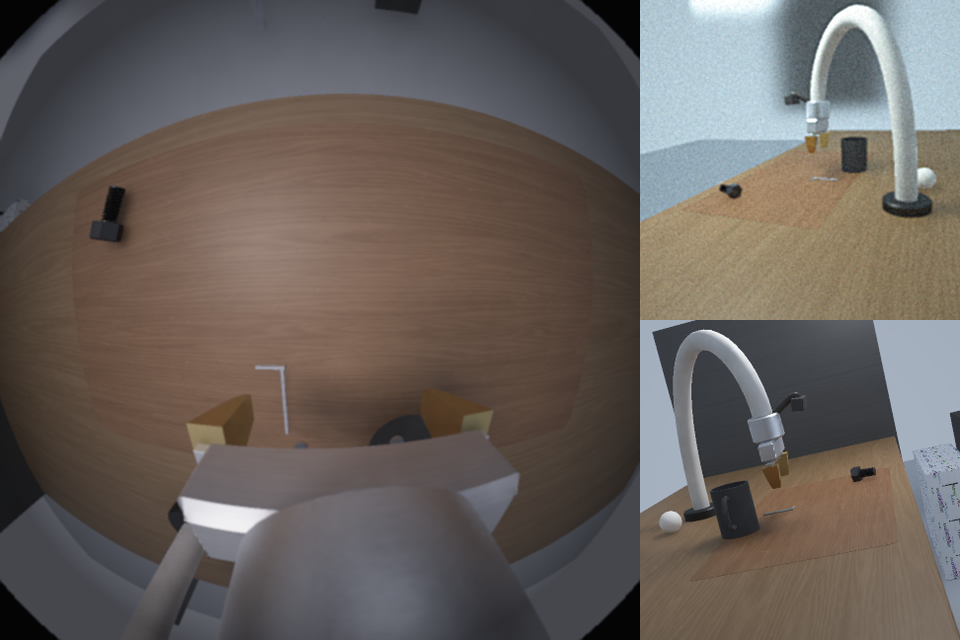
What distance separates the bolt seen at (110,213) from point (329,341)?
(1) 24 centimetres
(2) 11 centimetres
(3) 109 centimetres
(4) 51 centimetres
1

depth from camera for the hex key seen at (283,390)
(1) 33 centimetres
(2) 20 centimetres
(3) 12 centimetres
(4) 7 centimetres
2

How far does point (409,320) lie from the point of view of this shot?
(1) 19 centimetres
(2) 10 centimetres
1

